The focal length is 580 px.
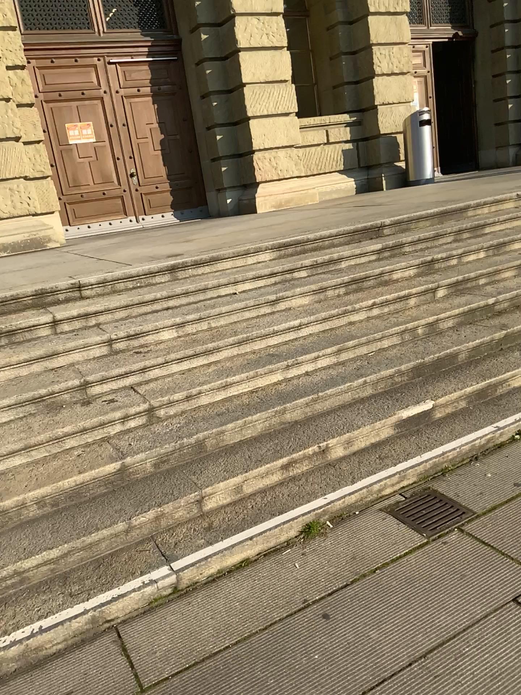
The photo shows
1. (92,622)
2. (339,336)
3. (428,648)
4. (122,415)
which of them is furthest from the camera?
(339,336)

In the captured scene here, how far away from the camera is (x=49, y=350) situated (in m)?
3.46

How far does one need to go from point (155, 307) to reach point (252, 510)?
5.82 feet

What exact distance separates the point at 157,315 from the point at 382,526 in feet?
6.71

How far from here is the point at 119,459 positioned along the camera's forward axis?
2.88 m

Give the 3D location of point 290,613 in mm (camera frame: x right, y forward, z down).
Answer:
(118, 2186, 1039)

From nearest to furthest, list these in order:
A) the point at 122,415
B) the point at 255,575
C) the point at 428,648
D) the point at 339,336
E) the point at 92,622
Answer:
the point at 428,648 < the point at 92,622 < the point at 255,575 < the point at 122,415 < the point at 339,336

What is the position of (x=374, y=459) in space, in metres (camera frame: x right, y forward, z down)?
(0.61, 3.04, 0.63)

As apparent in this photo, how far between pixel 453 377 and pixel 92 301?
2470 mm

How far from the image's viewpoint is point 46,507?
2.64 metres

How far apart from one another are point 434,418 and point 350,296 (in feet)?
4.28

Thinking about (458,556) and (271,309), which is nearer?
(458,556)

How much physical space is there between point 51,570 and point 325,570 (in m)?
1.14

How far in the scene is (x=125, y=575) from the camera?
7.89ft

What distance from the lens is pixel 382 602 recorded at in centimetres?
216

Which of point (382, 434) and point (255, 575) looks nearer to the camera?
point (255, 575)

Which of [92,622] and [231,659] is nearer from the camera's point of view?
[231,659]

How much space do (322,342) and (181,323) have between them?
37.6 inches

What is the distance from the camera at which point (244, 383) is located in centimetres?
343

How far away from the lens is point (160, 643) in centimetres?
211

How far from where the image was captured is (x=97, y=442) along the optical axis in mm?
2959

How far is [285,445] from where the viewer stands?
120 inches

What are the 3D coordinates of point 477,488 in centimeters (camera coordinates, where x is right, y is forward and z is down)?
(107, 283, 73)
